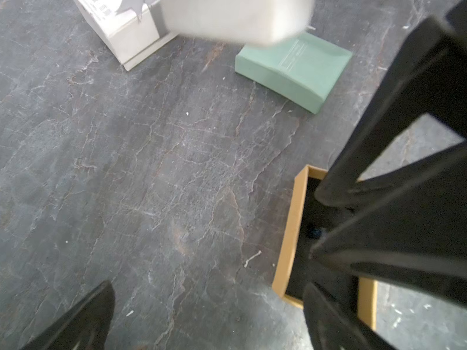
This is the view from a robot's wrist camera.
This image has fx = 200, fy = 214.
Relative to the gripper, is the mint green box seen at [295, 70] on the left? Nope.
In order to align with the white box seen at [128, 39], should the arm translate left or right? Left.
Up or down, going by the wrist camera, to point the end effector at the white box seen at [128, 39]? Up.
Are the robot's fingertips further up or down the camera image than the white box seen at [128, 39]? Down.
